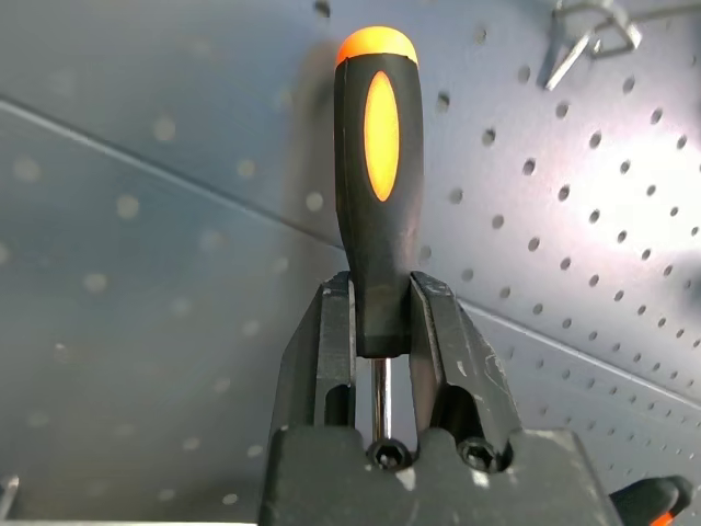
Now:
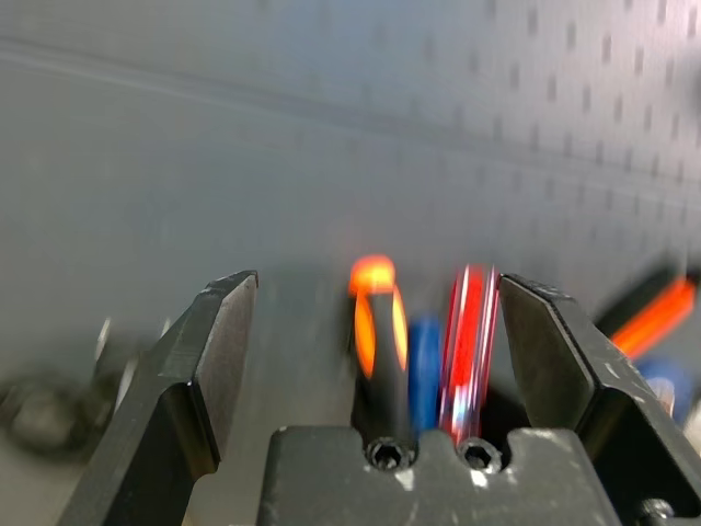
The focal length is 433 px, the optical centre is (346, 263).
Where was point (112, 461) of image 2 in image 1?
on the gripper
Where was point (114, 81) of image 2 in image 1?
[36, 124]
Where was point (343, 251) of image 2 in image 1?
hidden
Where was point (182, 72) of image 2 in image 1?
[142, 136]
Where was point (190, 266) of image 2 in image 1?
[80, 387]
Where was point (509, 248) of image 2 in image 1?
hidden
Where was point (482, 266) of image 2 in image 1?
hidden
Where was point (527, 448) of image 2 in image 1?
on the gripper
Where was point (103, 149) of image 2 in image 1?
out of view
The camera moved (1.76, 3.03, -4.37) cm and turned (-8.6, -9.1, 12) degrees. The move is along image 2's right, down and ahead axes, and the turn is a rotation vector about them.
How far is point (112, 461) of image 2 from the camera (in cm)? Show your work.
Same point in image 1: it moves with the camera, so can't triangulate
Depth: about 6.2 cm
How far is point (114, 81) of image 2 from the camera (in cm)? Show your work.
Same point in image 1: (36, 124)
Lens distortion: small
Corrected for the turn = (36, 124) rotated by (8.6, 9.1, -12) degrees = (92, 126)
Parallax in y = 126 - 81 = 45 px
Pixels from centre = 126 - 263 = -137 px
Depth = (focal length * move down - pixels from centre * move ahead) / parallax = (433 * 3.03 - (-137) * (-4.37)) / 45 = (1311.99 - 598.69) / 45 = 713.3 / 45 = 15.9 cm
